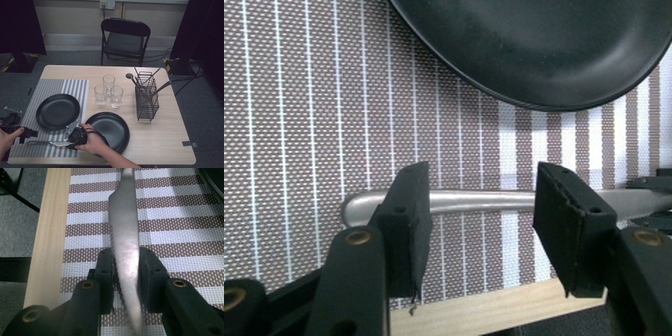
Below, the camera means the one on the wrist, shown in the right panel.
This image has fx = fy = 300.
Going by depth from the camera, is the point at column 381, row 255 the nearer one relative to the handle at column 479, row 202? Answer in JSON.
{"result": true}

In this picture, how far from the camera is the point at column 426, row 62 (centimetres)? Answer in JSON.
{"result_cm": 16.6}

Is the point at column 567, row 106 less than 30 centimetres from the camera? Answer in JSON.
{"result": true}

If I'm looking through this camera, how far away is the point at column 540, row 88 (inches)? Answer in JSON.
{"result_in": 6.6}

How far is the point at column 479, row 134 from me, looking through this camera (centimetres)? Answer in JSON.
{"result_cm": 17.8}

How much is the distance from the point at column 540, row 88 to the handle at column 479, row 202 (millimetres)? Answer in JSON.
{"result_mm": 71}

